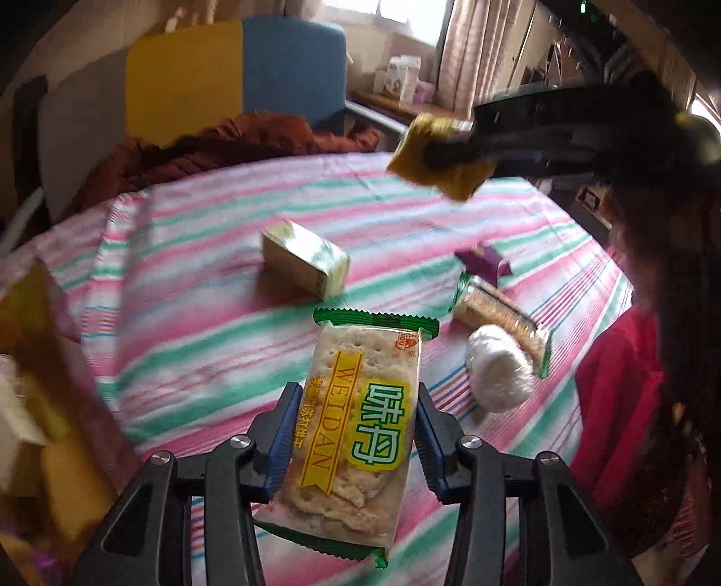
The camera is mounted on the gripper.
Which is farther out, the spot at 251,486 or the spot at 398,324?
the spot at 398,324
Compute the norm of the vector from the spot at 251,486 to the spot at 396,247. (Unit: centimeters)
25.8 centimeters
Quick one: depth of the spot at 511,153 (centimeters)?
10.8 centimeters
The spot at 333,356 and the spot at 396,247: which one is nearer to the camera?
the spot at 333,356
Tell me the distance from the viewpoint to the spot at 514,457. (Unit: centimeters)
6.9 centimeters
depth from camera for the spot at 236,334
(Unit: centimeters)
18.3 centimeters
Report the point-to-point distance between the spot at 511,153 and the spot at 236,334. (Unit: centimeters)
20.5 centimeters
